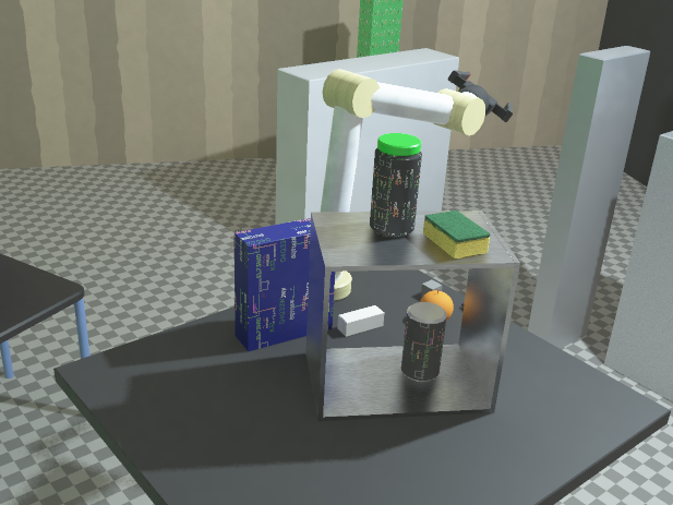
Looking through the camera, the box near 273,284 is about 1.4 meters away.
Straight-line distance, pixel 499,369 to the jar near 395,184: 0.3 meters.
The Euclidean distance from the can near 423,341 to the block near 360,321 measures 0.2 meters.
The jar near 395,184 has a depth from the camera of 1.2 meters.
Seen from the camera, of pixel 443,391 and pixel 359,277 the further one is pixel 359,277.
In this image, the depth of the block near 360,321 is roughly 1.5 meters.
